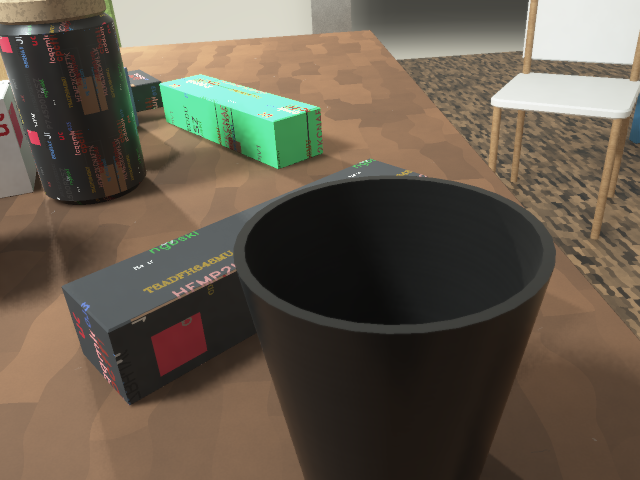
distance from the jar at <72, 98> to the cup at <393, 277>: 27 cm.
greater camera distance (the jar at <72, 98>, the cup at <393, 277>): The jar.
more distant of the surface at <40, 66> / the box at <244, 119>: The box at <244, 119>.
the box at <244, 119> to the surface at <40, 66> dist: 15 cm.
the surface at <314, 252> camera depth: 19 cm.
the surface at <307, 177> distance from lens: 43 cm.
